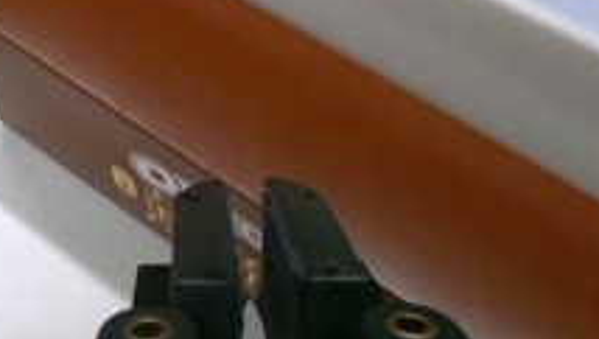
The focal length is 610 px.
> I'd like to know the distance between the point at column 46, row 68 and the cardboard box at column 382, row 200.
About 8.6 cm, straight-line.
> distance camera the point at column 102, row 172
Maybe 17.0 cm.
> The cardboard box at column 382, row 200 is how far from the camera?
Roughly 13.9 cm.
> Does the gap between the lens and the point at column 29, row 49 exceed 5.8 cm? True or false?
True.
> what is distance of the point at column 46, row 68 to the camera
Its depth is about 14.3 cm.
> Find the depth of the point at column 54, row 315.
Maybe 16.3 cm.
